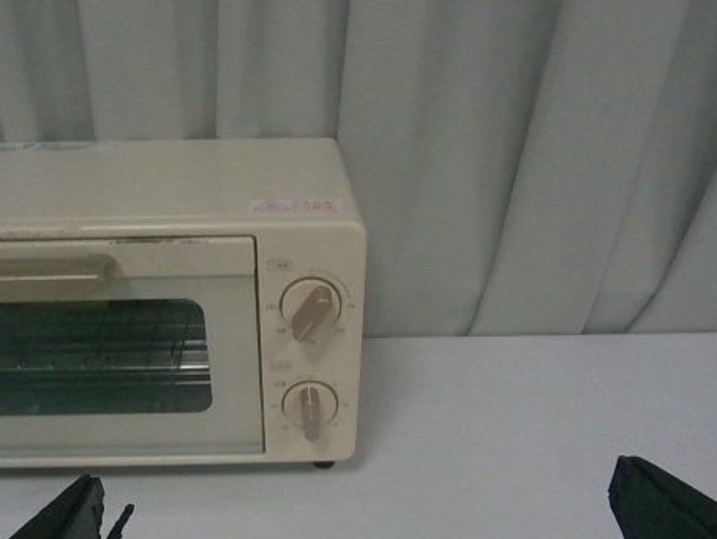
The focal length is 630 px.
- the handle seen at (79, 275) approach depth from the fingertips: 0.223 metres
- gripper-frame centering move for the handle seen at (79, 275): left 0.114 metres / down 0.066 metres
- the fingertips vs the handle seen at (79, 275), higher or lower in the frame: lower
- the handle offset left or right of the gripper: left 0.114 metres
